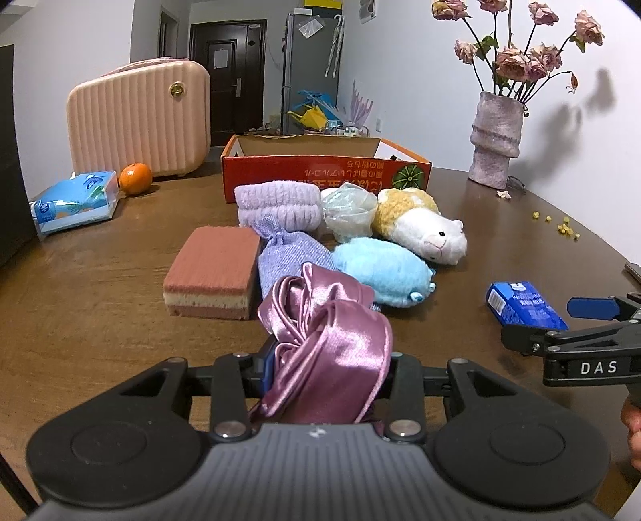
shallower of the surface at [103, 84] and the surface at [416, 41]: The surface at [103, 84]
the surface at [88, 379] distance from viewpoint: 6.2 inches
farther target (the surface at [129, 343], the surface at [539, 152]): The surface at [539, 152]
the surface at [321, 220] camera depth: 12.6 inches
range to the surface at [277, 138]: 23.2 inches
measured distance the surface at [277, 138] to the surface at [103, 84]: 15.3 inches
